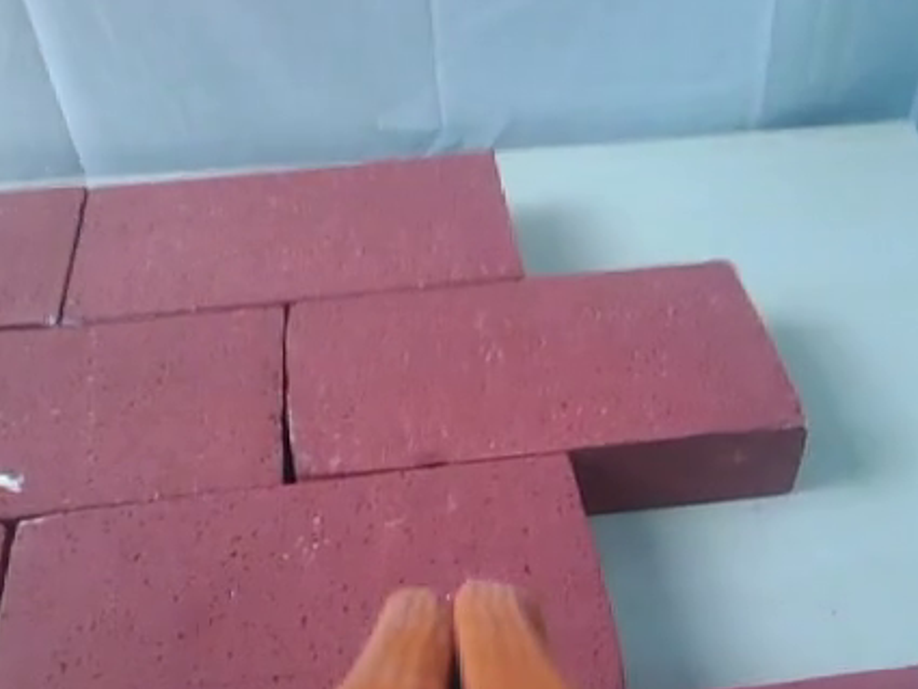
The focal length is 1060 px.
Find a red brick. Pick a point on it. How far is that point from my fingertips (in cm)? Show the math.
Where the fingertips would meet: at (460, 666), depth ≈ 12.0 cm
Red brick: at (186, 245), depth ≈ 57.7 cm
Ahead = object depth - fingertip depth = 57.7 - 12.0 = 45.7 cm
Right of the fingertips ≈ -15.0 cm
Down from the fingertips ≈ -10.7 cm
Total distance = √(ahead² + right² + down²) = √(45.7² + (-15.0)² + (-10.7)²) = 49.3 cm
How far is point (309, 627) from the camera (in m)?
0.41
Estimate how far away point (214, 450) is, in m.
0.48
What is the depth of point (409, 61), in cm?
67.6
